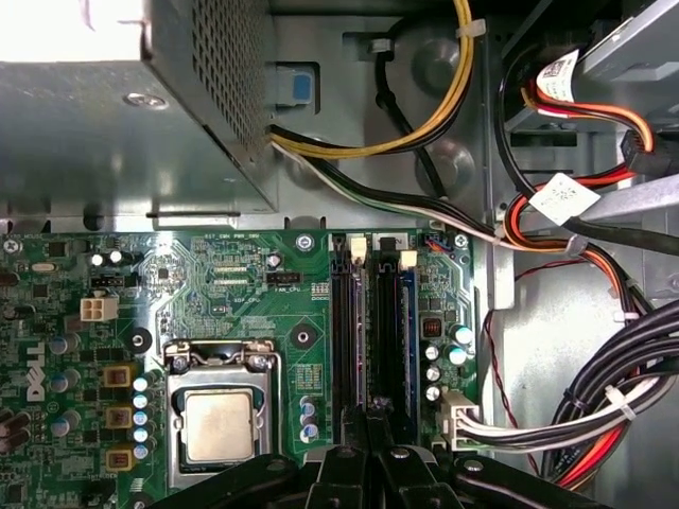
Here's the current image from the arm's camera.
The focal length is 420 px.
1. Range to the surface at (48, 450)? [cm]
18.8 cm
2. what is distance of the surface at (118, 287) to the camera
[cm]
19.0 cm
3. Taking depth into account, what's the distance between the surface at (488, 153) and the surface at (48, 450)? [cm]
24.8 cm
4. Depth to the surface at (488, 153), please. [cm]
20.6 cm
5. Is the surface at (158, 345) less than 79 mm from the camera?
no
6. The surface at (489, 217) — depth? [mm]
205 mm
